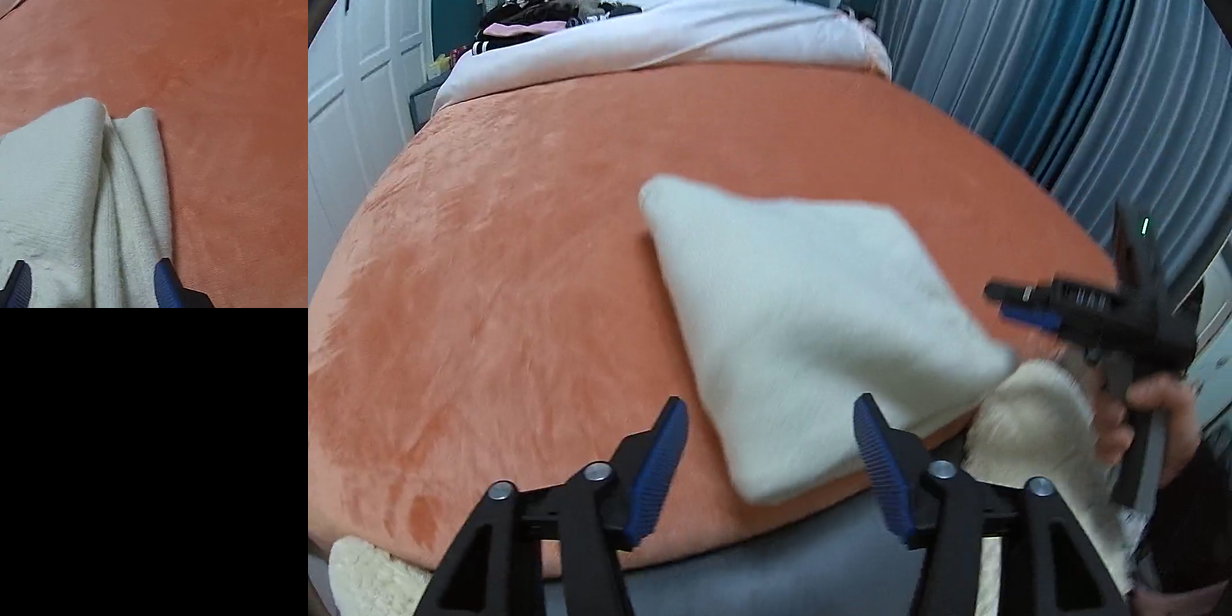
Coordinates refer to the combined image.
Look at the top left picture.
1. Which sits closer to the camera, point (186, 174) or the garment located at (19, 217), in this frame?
The garment located at (19, 217)
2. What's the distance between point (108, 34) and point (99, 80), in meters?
0.113 m
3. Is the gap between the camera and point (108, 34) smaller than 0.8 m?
Yes
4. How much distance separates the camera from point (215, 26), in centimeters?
32.4 cm
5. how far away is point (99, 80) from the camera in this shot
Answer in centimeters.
34.3 cm
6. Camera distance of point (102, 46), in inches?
15.5 in
